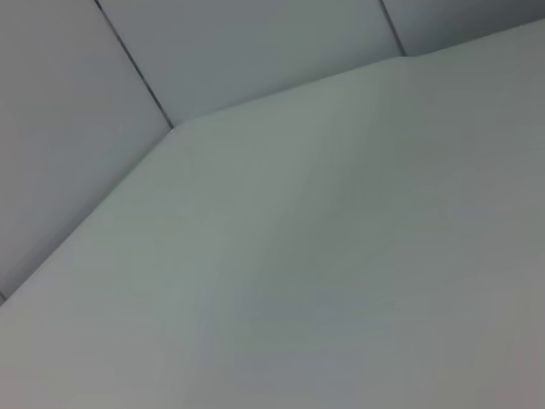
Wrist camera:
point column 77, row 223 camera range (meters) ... 1.04
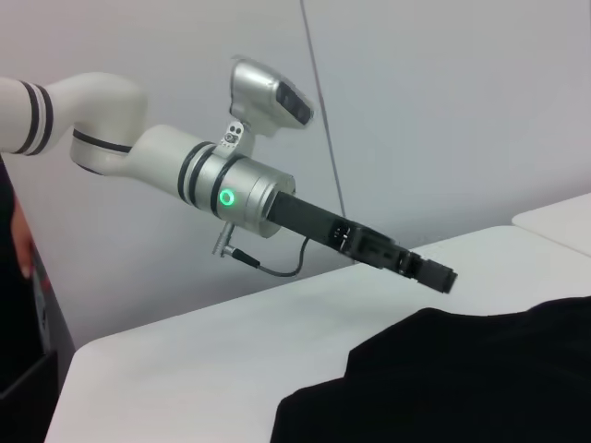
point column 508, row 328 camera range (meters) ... 0.52
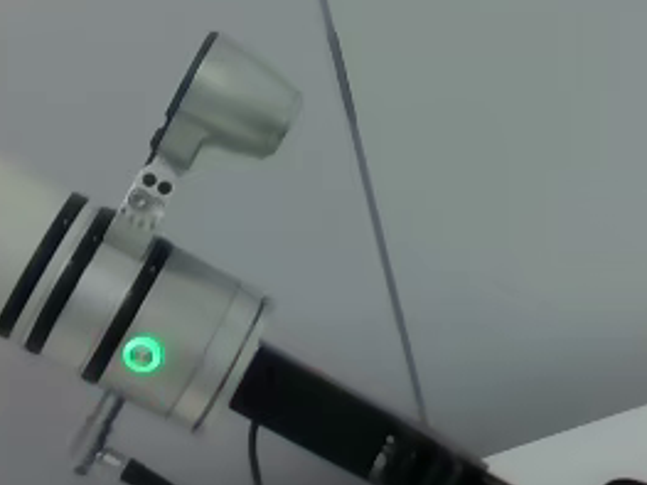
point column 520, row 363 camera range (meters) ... 0.83
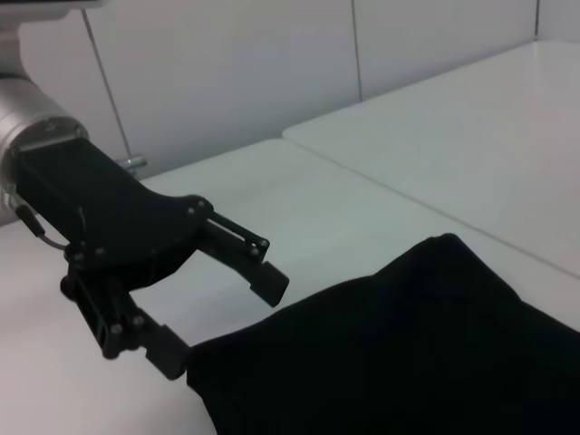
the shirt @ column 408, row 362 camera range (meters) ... 0.38
